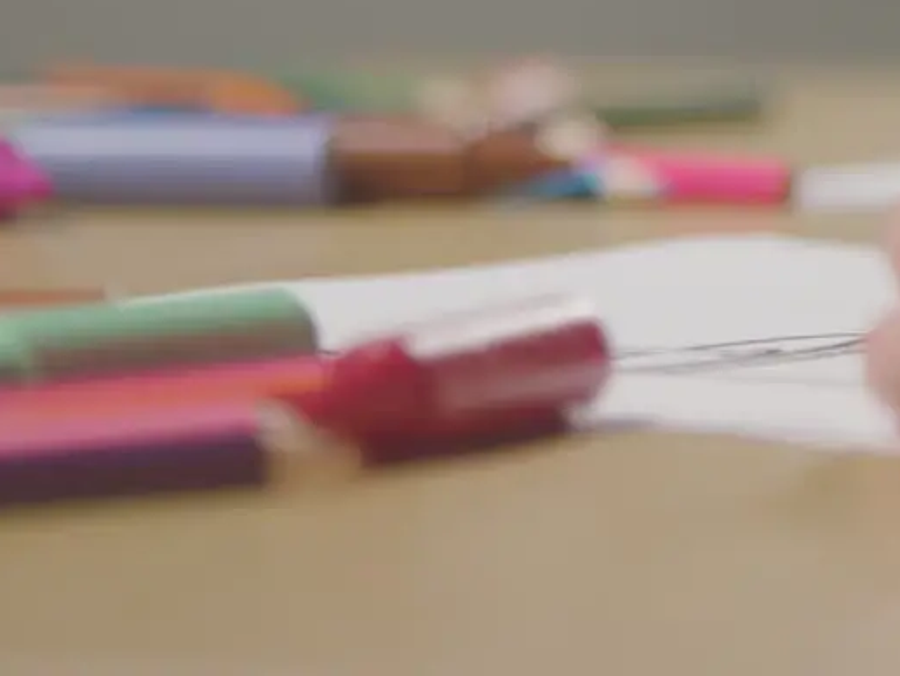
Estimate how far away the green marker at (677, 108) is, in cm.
142.8
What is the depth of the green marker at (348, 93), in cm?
138.7
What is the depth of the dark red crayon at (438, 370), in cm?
76.2
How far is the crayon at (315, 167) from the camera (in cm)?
104.6
